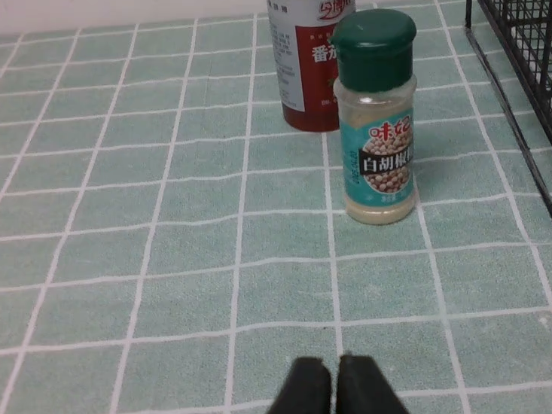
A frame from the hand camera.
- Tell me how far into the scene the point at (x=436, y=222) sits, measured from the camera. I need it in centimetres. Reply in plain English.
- From the viewpoint of this photo, the point at (x=436, y=222) is 35.0 cm away.
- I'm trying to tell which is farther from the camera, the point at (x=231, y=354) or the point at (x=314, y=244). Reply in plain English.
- From the camera's viewpoint, the farther of the point at (x=231, y=354) and the point at (x=314, y=244) is the point at (x=314, y=244).
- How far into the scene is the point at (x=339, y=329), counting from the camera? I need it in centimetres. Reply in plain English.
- The distance from the camera to the point at (x=339, y=329) comes out to 30.2 cm.
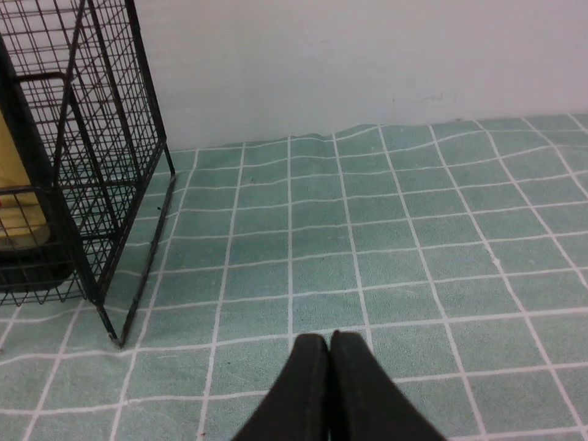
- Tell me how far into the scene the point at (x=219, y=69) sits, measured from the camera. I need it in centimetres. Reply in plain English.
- From the viewpoint of this photo, the point at (x=219, y=69) is 56.6 cm away.
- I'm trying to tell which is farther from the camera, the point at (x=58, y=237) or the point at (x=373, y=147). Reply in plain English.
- From the camera's viewpoint, the farther of the point at (x=58, y=237) and the point at (x=373, y=147) is the point at (x=373, y=147).
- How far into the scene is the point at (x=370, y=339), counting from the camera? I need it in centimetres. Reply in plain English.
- The distance from the camera to the point at (x=370, y=339) comes out to 34.2 cm.
